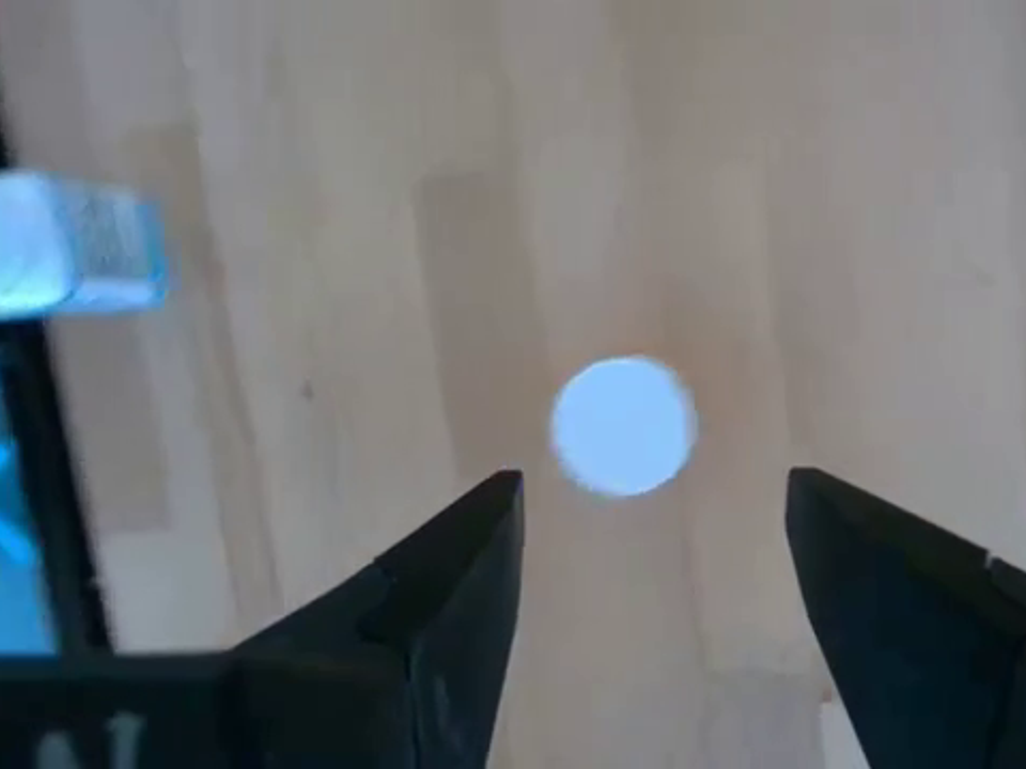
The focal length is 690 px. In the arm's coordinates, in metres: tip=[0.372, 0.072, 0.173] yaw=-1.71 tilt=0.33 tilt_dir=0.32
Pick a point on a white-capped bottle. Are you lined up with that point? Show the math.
White-capped bottle: pixel (625, 428)
Where the gripper would land: (669, 424)
Gap right in the picture ≈ -0.013 m
Gap up in the picture ≈ -0.001 m
Picture right, in the arm's axes = (cos(yaw), sin(yaw)) = (cos(-1.71), sin(-1.71)) = (-0.139, -0.990)
Picture up, in the arm's axes = (-sin(yaw), cos(yaw)) = (0.990, -0.139)
Move = gap right * picture right + gap up * picture up = -0.013 * (-0.139, -0.990) + (-0.001) * (0.990, -0.139) = (0.001, 0.013) m
Goal = tip + move = (0.372, 0.072) + (0.001, 0.013) = (0.373, 0.085) m
Length of the move = sqrt(0.001^2 + 0.013^2) = 0.013 m
Lined up (within 0.02 m)? 0.013 < 0.02, so yes
